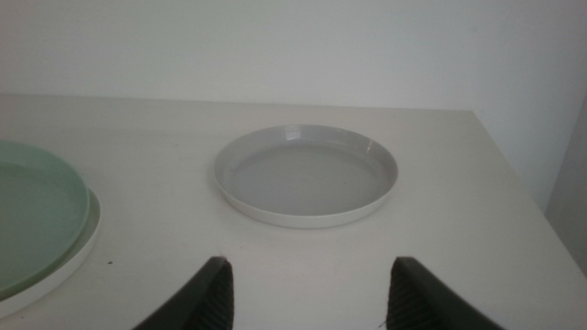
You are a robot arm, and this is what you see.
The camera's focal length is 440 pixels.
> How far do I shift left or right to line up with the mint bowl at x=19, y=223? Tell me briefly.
Looks like 0.25 metres to the left.
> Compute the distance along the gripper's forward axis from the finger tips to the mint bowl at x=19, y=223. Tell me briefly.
About 0.25 metres.
